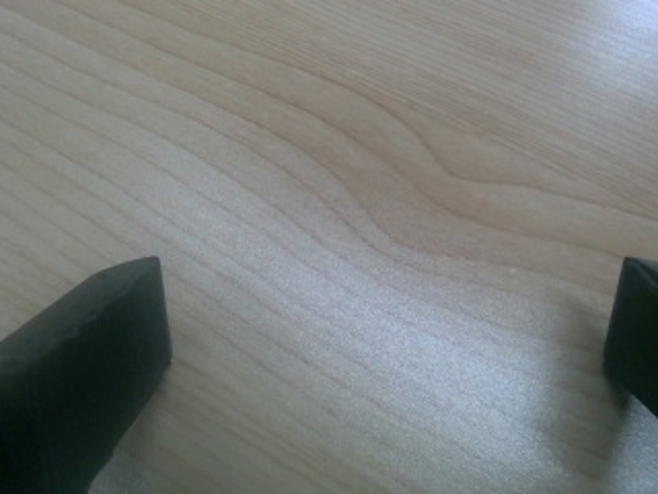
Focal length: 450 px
distant one of the spot at (x=609, y=233), the spot at (x=33, y=62):
the spot at (x=33, y=62)
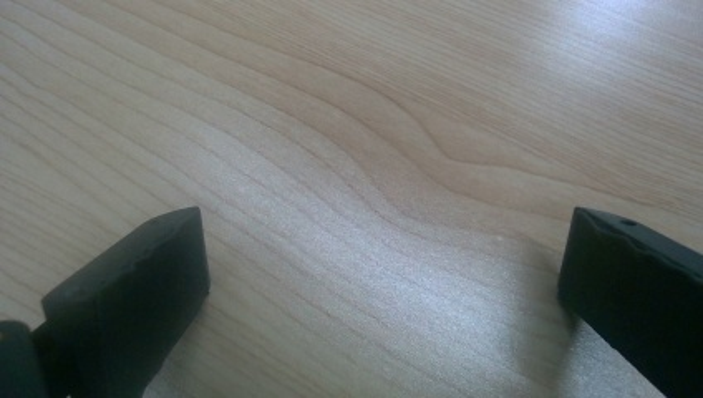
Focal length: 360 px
distant one of the spot at (x=70, y=241), the spot at (x=561, y=97):
the spot at (x=561, y=97)
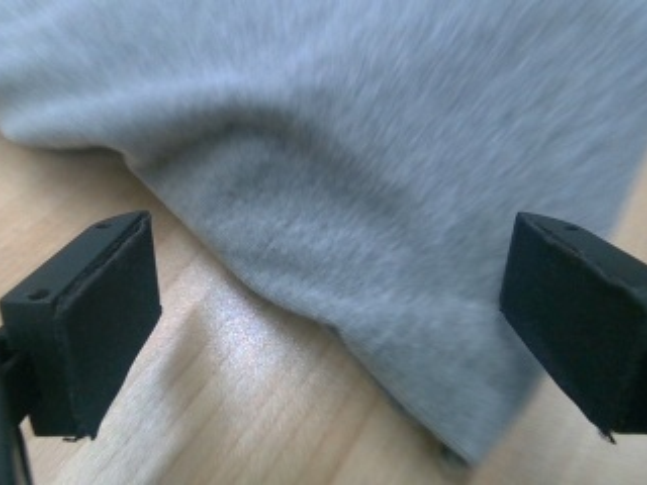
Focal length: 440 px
distant one of the spot at (x=201, y=399), the spot at (x=623, y=409):
the spot at (x=201, y=399)
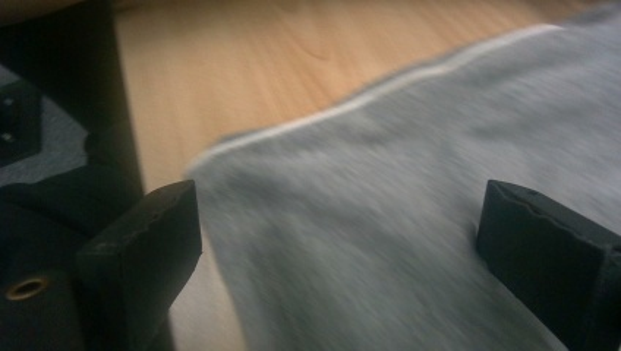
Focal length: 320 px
distant one of the spot at (x=167, y=81), the spot at (x=451, y=218):
the spot at (x=167, y=81)
